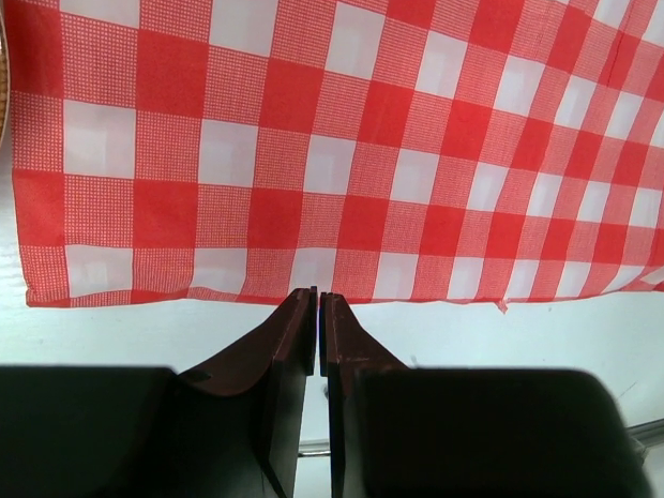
Prompt: Do you have the cloth in sight? Yes or no?
Response: Yes.

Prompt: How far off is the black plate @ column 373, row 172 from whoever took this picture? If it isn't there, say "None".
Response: None

Prompt: Guess how far pixel column 436, row 172 is from the lens.
Response: 263 mm.

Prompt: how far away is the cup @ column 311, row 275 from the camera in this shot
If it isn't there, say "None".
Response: None

